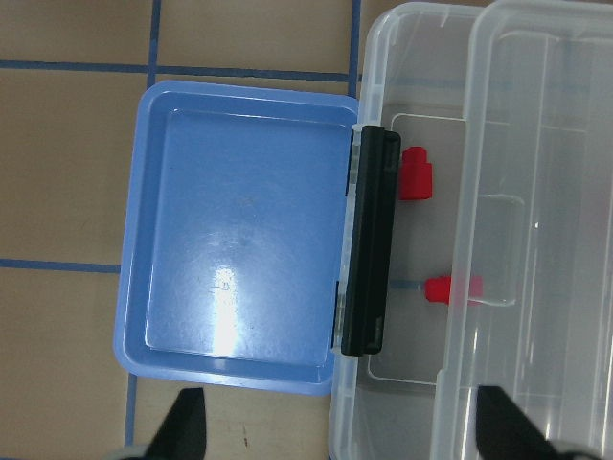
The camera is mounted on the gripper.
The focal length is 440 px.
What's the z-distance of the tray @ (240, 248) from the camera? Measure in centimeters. approx. 52 centimeters
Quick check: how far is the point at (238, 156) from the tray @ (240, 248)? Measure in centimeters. approx. 11 centimeters
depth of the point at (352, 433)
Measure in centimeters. approx. 36 centimeters
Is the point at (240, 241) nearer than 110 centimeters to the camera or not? yep
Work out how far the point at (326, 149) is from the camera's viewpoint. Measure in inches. approx. 21 inches
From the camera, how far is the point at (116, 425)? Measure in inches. approx. 21 inches
